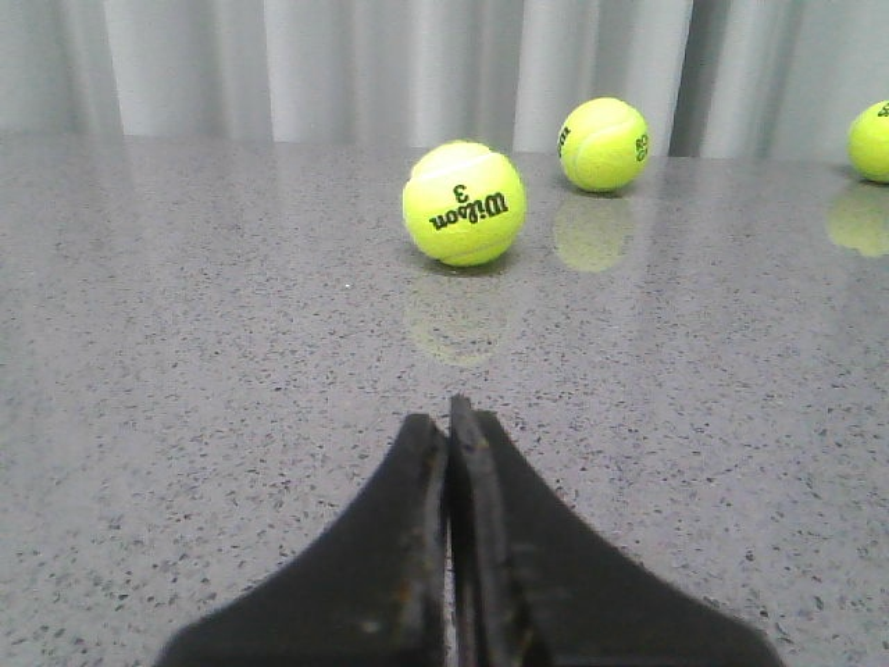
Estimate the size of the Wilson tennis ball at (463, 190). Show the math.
Physical span ≈ 6.5 cm
Edges: (463, 142), (463, 266)
Span in pixels = 266 − 142 = 124 px
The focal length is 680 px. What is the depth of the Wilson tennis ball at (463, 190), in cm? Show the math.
Depth = focal length × physical span ÷ span in pixels = 680 × 6.5 ÷ 124 = 35.6 cm
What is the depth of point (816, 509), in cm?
21.5
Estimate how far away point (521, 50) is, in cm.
61.0
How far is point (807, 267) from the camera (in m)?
0.392
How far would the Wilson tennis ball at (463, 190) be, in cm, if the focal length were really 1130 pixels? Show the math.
Depth = focal length × physical span ÷ span in pixels = 1130 × 6.5 ÷ 124 = 59.2 cm
